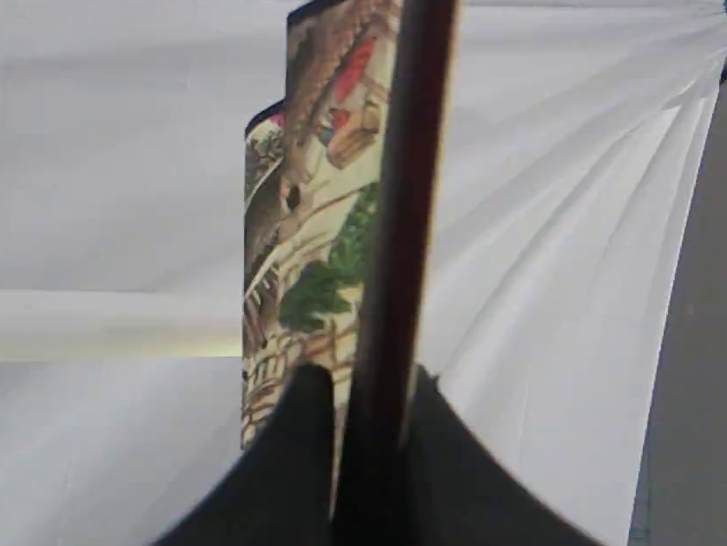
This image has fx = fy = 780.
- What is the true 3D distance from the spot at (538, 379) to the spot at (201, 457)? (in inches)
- 22.9 inches.
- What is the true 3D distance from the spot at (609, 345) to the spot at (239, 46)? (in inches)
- 31.6 inches.
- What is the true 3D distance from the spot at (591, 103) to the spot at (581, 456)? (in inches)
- 24.7 inches.
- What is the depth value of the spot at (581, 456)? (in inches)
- 56.5 inches.
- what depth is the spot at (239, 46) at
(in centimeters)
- 111.9 centimeters.
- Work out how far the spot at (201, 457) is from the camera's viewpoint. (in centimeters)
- 124.8 centimeters.
